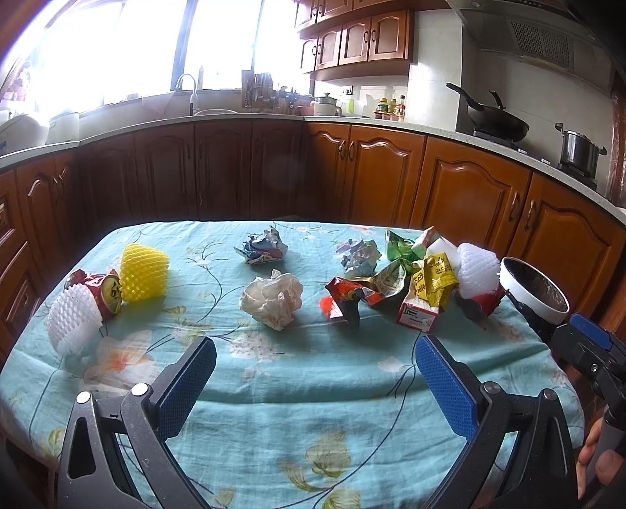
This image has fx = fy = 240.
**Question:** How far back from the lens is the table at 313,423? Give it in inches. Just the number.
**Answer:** 6.7

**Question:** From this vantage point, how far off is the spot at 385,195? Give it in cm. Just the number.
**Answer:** 109.1

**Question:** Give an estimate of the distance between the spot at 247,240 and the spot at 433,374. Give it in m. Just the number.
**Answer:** 0.401

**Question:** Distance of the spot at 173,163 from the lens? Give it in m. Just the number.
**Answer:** 1.093

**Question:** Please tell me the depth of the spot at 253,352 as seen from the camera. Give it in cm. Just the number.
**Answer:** 22.6

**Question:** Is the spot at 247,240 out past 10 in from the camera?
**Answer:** yep

